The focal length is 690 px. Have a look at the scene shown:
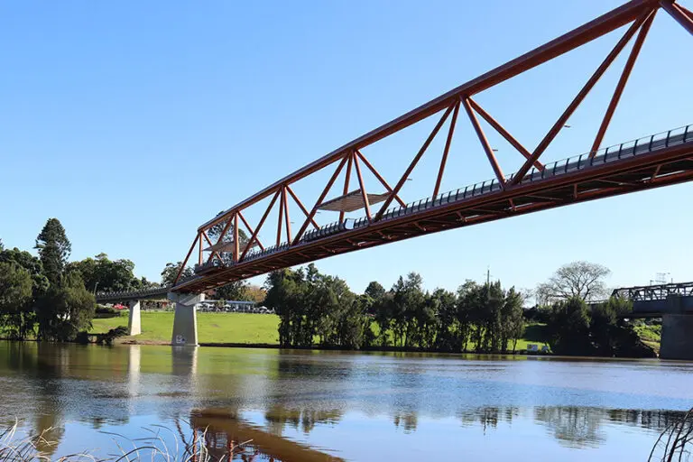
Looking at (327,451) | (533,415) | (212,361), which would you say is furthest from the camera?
(212,361)

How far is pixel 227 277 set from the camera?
7900 cm

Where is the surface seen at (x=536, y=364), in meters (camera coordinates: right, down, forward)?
(19.86, 13.92, 71.88)

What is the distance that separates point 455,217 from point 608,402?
14.3 metres

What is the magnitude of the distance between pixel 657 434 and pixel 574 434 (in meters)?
3.08

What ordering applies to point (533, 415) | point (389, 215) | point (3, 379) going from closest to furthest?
point (533, 415)
point (3, 379)
point (389, 215)

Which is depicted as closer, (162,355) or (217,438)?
(217,438)

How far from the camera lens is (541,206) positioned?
121ft

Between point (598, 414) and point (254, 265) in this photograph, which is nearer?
point (598, 414)

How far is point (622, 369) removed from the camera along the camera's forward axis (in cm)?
6312

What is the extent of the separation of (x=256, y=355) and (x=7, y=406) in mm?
48924

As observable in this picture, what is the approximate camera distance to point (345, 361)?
210 ft

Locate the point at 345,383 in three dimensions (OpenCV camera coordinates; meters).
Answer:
(-0.08, 8.58, 38.78)

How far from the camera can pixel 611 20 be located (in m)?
30.3

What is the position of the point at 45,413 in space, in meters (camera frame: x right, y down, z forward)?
(-9.69, 5.88, 22.12)

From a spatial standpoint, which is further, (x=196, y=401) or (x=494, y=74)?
(x=494, y=74)

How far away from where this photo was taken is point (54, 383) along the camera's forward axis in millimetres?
32844

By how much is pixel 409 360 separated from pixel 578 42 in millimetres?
44272

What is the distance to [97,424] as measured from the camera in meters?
20.2

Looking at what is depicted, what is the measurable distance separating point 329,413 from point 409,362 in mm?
42498

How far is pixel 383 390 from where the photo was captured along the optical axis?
35000mm

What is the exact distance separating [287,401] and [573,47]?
69.4 feet

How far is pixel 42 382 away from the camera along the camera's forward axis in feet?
109
